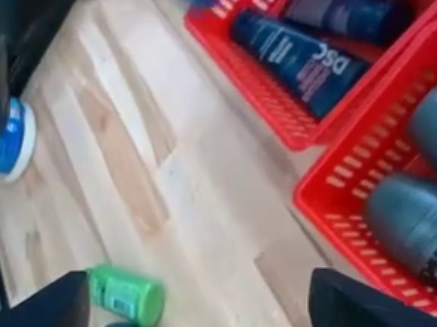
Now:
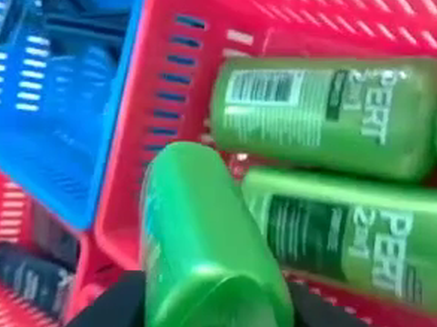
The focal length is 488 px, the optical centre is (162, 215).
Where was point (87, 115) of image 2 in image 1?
out of view
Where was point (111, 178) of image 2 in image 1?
out of view
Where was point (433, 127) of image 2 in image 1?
out of view
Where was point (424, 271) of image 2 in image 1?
out of view
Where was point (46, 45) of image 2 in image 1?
out of view
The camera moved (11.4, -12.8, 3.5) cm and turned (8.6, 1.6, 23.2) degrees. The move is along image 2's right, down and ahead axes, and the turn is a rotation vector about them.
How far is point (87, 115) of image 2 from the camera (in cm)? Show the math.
In image 1: out of view, so can't triangulate
Depth by eye ≈ 28.8 cm
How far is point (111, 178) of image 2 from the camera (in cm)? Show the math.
In image 1: out of view, so can't triangulate
Depth by eye ≈ 18.8 cm
